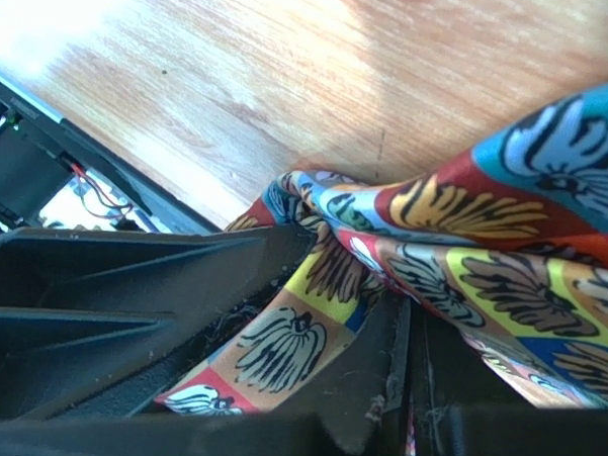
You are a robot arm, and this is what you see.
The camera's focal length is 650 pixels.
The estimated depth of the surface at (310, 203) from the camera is 5.2 inches.
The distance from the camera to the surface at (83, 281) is 6.9 inches.
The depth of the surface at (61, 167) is 21.3 inches.
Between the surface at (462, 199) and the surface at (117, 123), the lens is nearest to the surface at (462, 199).
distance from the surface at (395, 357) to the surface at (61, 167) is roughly 19.2 inches
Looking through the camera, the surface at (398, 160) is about 3.8 inches away.
